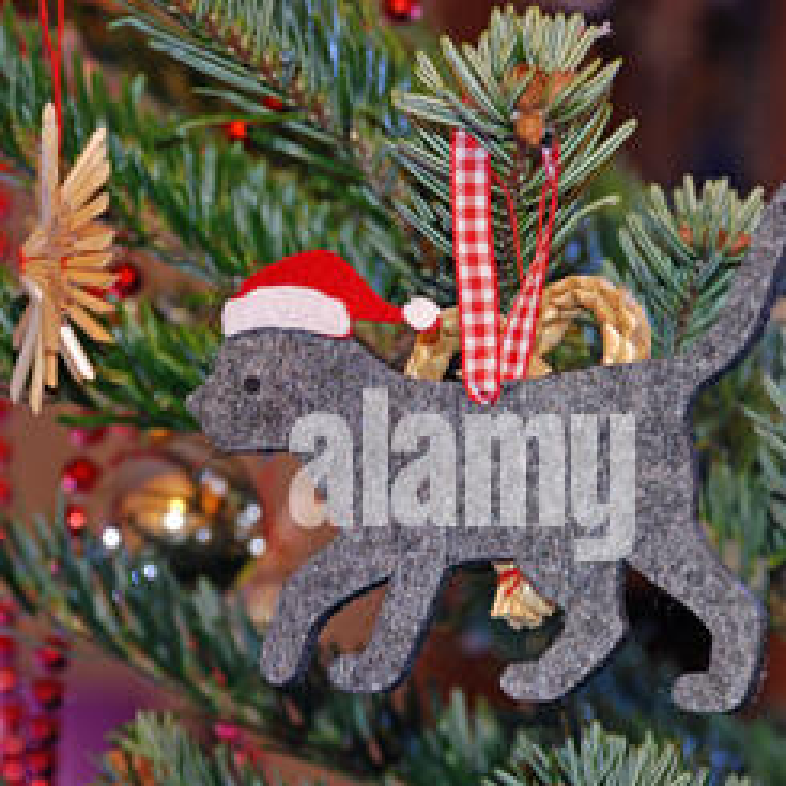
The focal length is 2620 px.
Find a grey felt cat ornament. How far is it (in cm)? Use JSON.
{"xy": [505, 466], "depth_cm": 42.8}
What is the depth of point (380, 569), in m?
0.44
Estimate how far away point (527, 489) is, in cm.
42.7
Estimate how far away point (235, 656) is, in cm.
49.6
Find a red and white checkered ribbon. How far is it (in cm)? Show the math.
Position in the image: (479, 274)
Opposite edges: (466, 133), (495, 399)
Apparent size = √((495 - 466)² + (399 - 133)²) = 268 px
Real size ≈ 4.4 cm
Depth = focal length · real size / apparent size = 2620 · 4.4 / 268 = 43.0 cm
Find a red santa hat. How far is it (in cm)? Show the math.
Position in the image: (316, 299)
Opposite edges: (229, 299), (441, 312)
Apparent size = √((441 - 229)² + (312 - 299)²) = 212 px
Real size ≈ 3.6 cm
Depth = focal length · real size / apparent size = 2620 · 3.6 / 212 = 44.5 cm
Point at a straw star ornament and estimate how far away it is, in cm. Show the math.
Position in the image: (65, 267)
Opposite edges: (36, 412), (52, 107)
Apparent size = √((52 - 36)² + (412 - 107)²) = 305 px
Real size ≈ 5.3 cm
Depth = focal length · real size / apparent size = 2620 · 5.3 / 305 = 45.5 cm
